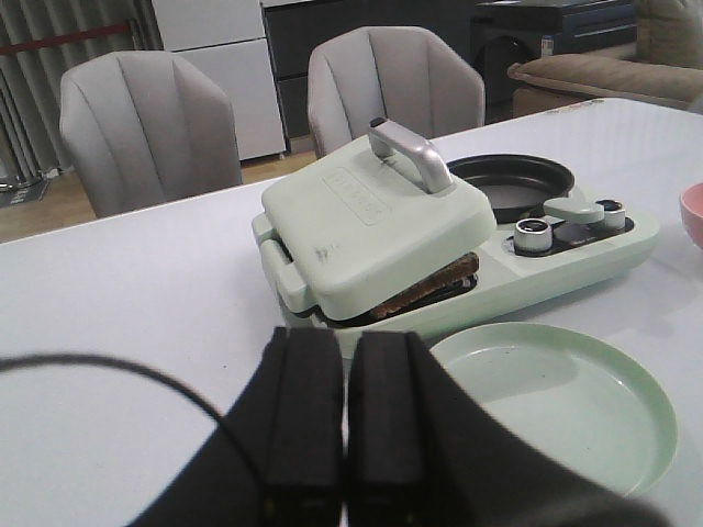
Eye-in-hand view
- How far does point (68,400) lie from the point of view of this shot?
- 1.6 feet.
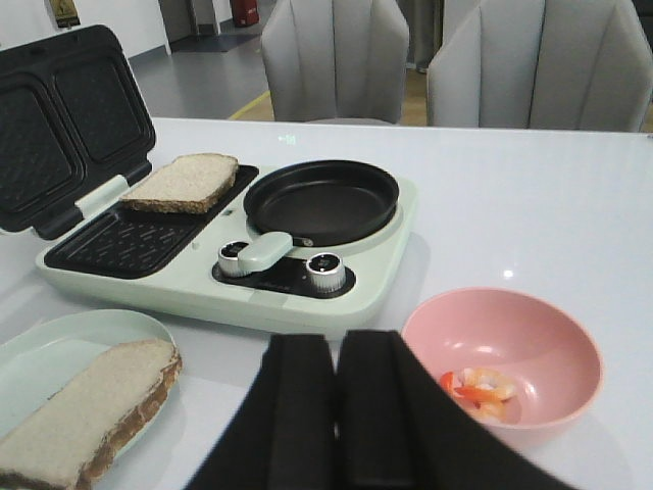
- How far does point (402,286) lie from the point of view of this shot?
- 1.7 feet.
